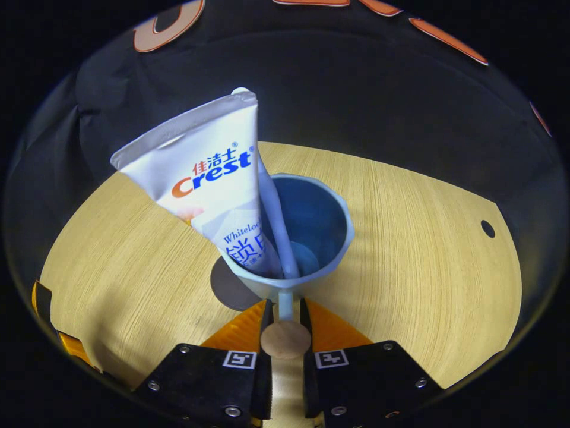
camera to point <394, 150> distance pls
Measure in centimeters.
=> Approx. 29.9 centimetres.
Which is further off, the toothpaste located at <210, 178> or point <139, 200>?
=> Point <139, 200>.
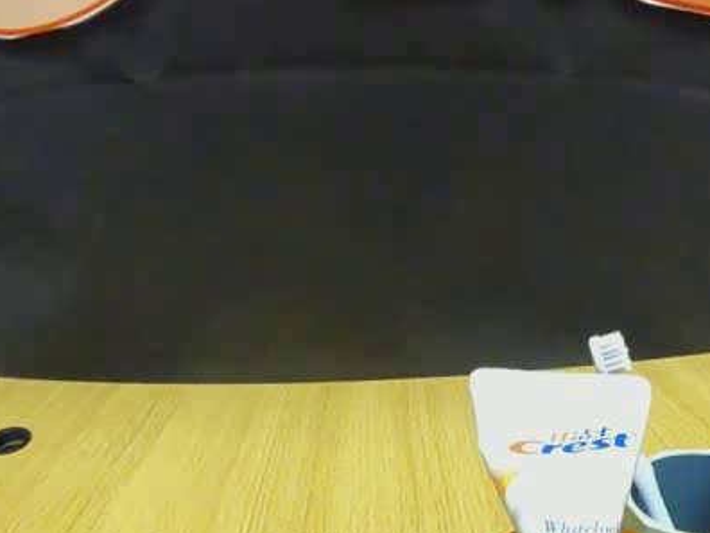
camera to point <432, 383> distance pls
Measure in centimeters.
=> Approx. 59.5 centimetres.
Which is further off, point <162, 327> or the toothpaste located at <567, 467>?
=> Point <162, 327>.
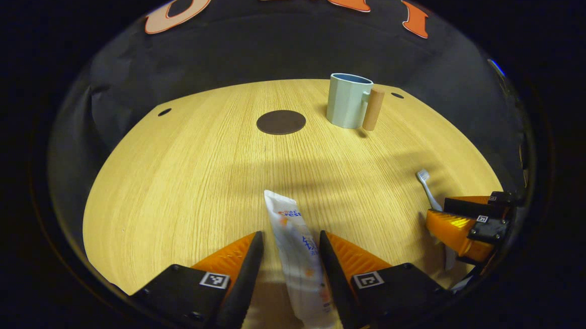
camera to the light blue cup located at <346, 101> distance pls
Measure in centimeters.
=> Approx. 24.8 centimetres.
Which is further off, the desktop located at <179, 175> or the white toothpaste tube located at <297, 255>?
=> The desktop.
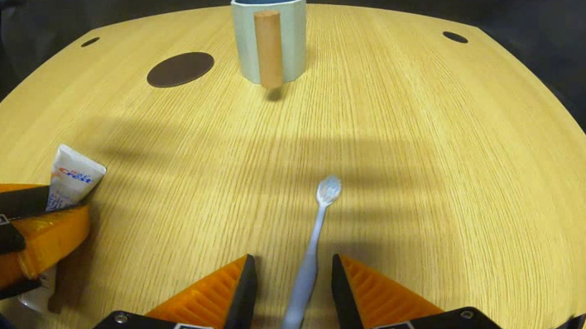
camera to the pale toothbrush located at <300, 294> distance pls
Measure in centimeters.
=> Approx. 12.6 centimetres.
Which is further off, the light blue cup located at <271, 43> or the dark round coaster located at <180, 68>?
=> The dark round coaster.
